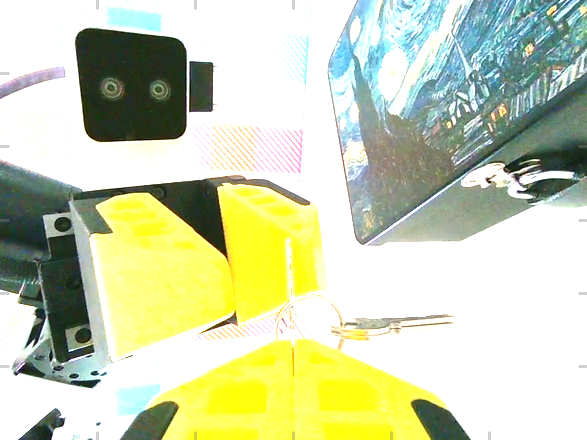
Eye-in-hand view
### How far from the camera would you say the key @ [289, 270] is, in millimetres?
around 106 millimeters

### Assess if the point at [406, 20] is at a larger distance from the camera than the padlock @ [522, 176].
yes

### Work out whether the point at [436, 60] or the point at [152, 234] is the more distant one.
the point at [436, 60]

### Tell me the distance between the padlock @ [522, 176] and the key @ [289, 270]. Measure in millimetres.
around 135 millimeters

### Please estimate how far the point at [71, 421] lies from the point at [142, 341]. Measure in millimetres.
around 416 millimeters

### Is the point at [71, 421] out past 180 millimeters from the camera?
yes

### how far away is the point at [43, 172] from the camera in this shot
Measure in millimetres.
around 609 millimeters

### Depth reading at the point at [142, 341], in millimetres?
around 94 millimeters

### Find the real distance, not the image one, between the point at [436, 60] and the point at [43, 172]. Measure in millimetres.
around 645 millimeters

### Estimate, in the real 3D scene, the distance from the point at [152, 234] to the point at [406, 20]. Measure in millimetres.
around 199 millimeters

